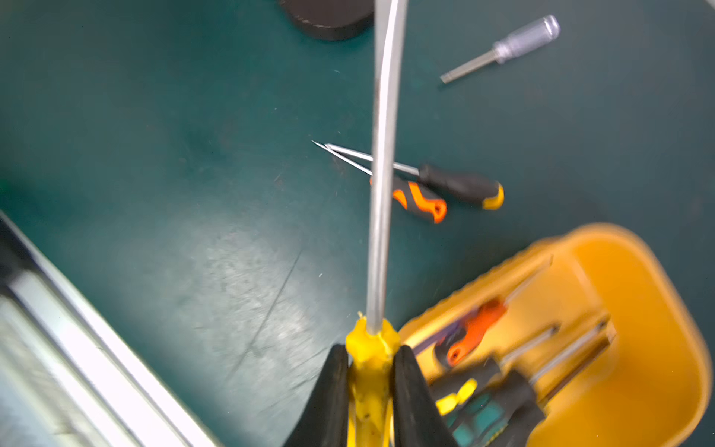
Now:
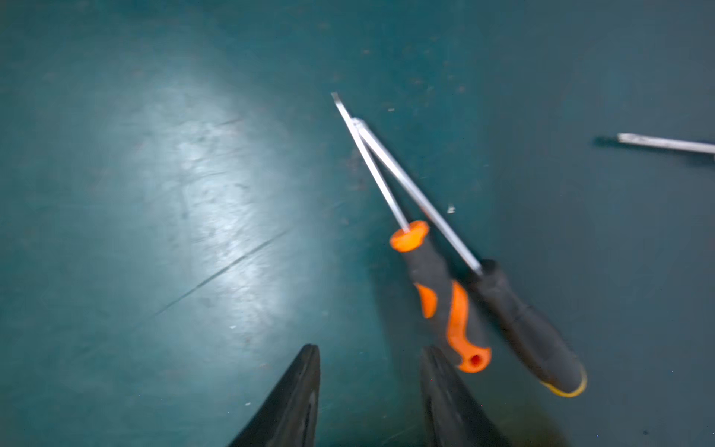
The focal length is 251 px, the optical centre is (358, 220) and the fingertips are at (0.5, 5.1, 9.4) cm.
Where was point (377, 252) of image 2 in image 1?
[368, 195]
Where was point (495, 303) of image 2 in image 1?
[431, 180]
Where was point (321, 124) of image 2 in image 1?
[312, 156]
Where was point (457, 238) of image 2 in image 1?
[400, 164]
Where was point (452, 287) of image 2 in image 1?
[408, 184]
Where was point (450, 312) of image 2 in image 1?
[409, 192]
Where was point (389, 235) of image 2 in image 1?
[368, 182]
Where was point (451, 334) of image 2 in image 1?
[418, 204]
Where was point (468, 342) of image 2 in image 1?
[428, 201]
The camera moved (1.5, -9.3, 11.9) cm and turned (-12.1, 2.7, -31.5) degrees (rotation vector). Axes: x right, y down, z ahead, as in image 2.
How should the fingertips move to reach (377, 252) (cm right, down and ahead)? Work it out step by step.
In image 1: (368, 195)
Lens distortion: small
Corrected for the turn = (368, 195) rotated by (12.1, -2.7, 31.5) degrees = (384, 149)
Shift in y = 149 - 252 = -103 px
Pixels from centre = 149 - 220 = -71 px
Depth = (focal length × move down - pixels from centre × move ahead) / shift = (251 × (-9.3) - (-71) × 11.9) / (-103) = (-2334.3 - (-844.9)) / (-103) = -1489.4 / (-103) = 14.5 cm
Right of the camera = (x - centre x) × depth / focal length = (377 - 358) × 14.5 / 251 = 1.1 cm
Down from the camera = (y - centre y) × depth / focal length = (252 - 220) × 14.5 / 251 = 1.8 cm
Offset = (right, down, depth) - fingertips = (1.1, 1.8, 14.5) - (0.5, 5.1, 9.4) = (0.6, -3.3, 5.1) cm
If I closed now, would that point be between the fingertips? no
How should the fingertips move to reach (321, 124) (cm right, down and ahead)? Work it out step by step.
In image 1: (312, 156)
Lens distortion: small
Corrected for the turn = (312, 156) rotated by (12.1, -2.7, 31.5) degrees = (355, 77)
Shift in y = 77 - 124 = -47 px
Pixels from centre = 77 - 220 = -143 px
Depth = (focal length × move down - pixels from centre × move ahead) / shift = (251 × (-9.3) - (-143) × 11.9) / (-47) = (-2334.3 - (-1701.7)) / (-47) = -632.6 / (-47) = 13.5 cm
Right of the camera ≈ -2.0 cm
Down from the camera ≈ -4.8 cm
Offset = (right, down, depth) - fingertips = (-2.0, -4.8, 13.5) - (0.5, 5.1, 9.4) = (-2.5, -9.9, 4.1) cm
If I closed now, would that point be between the fingertips? no
